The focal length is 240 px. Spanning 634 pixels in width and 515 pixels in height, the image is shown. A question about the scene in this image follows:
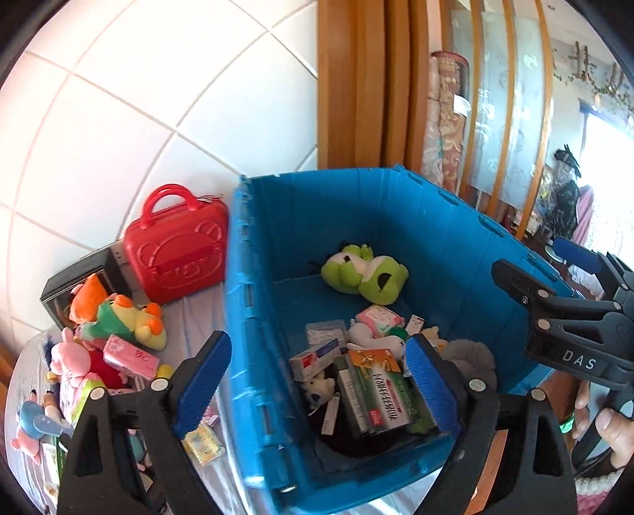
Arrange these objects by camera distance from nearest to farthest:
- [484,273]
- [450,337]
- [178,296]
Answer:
1. [484,273]
2. [450,337]
3. [178,296]

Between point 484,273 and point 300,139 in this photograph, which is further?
point 300,139

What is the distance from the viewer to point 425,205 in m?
0.445

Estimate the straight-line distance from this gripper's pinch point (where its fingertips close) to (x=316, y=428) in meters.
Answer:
0.303

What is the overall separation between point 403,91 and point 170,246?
0.849m

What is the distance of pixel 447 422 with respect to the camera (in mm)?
68

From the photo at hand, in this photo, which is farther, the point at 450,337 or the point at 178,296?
the point at 178,296

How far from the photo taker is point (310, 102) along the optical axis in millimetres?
655

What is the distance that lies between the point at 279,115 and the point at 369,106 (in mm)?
275

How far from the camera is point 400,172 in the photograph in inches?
20.31

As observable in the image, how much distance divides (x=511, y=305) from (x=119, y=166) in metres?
0.894

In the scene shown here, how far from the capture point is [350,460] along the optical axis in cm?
29.2

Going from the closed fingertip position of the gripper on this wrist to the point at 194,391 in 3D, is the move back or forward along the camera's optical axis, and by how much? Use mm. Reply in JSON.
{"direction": "back", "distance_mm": 56}

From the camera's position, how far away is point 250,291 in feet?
0.671

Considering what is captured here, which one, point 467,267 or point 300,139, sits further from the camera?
point 300,139

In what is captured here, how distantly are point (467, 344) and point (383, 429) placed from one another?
7.96 inches

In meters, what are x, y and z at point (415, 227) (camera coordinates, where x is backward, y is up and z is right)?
(-0.492, 0.083, 0.215)

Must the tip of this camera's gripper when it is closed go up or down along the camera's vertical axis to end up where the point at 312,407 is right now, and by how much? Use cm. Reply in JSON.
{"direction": "down", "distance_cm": 19.5}

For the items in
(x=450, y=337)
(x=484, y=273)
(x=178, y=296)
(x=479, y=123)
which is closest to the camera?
(x=484, y=273)

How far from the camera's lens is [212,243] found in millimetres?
557

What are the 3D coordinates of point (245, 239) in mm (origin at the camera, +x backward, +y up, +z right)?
(-271, 31, -81)

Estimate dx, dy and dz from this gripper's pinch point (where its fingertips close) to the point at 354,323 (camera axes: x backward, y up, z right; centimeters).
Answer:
(-35.7, -8.2, 8.0)

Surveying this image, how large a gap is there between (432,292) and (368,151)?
1.635ft

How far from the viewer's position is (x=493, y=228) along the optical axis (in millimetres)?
300

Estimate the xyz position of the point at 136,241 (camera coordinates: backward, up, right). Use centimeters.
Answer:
(-44.8, 5.7, -41.3)

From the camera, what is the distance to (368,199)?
0.591 m

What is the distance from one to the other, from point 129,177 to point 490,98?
1.503 m
